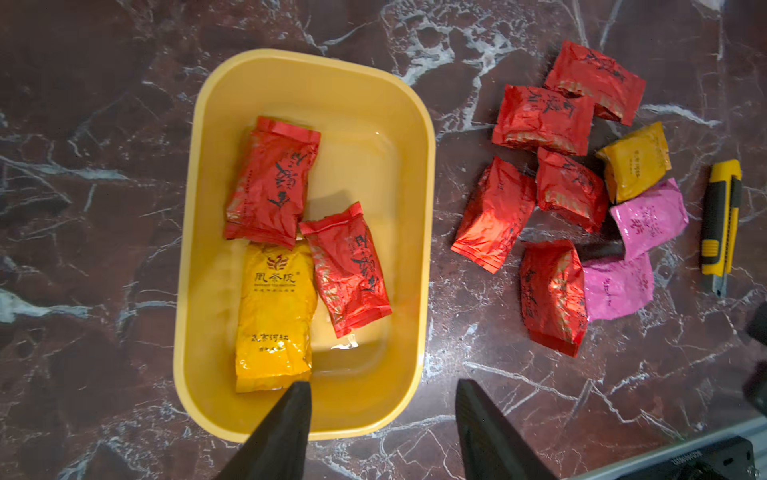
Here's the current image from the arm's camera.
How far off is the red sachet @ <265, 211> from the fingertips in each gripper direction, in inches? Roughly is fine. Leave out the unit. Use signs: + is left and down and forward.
4, 0, 5
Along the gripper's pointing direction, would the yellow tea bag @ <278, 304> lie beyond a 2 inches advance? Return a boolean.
true
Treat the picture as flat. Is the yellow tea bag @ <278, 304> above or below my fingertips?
above
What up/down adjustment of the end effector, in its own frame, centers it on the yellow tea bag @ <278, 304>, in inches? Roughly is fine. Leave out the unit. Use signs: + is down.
2
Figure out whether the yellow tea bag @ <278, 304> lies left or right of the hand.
left
